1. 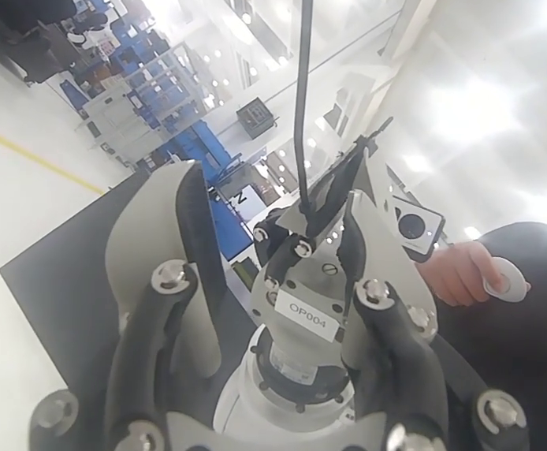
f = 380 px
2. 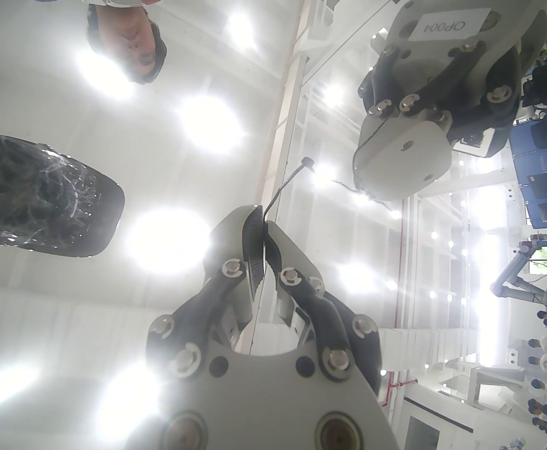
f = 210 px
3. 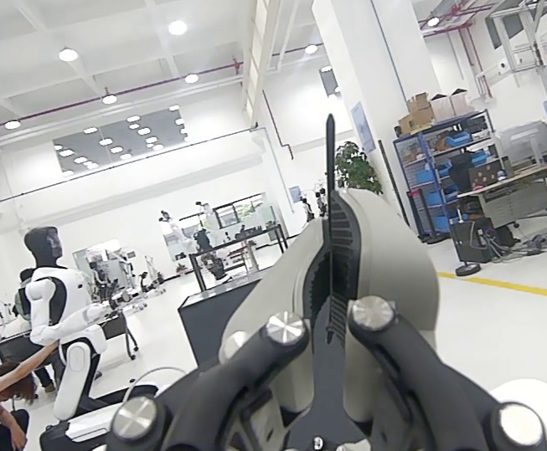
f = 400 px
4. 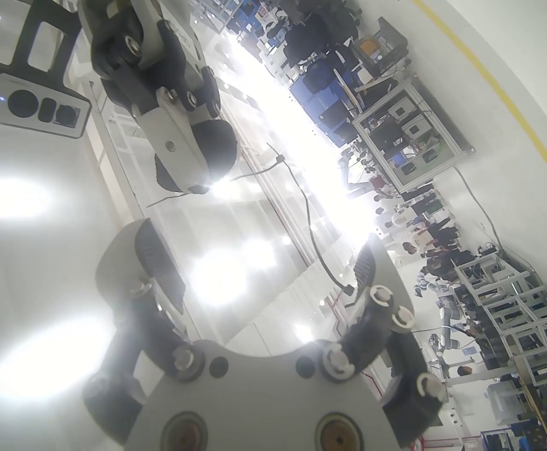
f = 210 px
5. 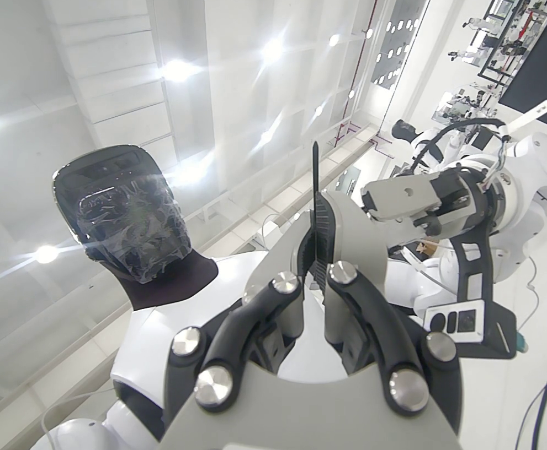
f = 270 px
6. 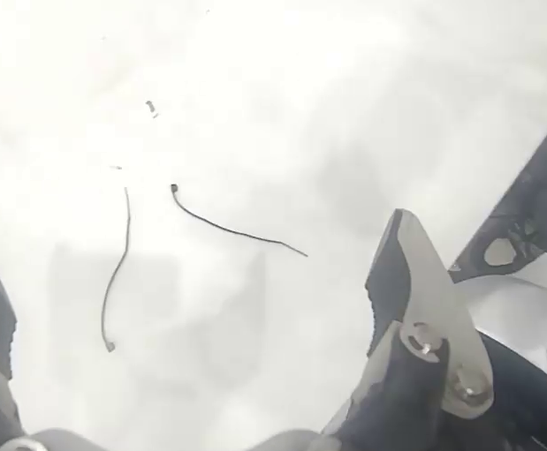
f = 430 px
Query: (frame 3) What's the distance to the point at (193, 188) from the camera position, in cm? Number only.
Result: 651.8
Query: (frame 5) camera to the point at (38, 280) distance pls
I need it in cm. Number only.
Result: 290.7
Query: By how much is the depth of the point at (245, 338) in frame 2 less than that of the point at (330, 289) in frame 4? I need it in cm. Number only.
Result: 278.7
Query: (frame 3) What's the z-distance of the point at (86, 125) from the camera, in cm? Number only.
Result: 674.1
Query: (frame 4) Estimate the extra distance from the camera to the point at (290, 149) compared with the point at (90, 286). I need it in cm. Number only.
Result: 444.4
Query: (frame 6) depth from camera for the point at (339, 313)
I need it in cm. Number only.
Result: 28.2
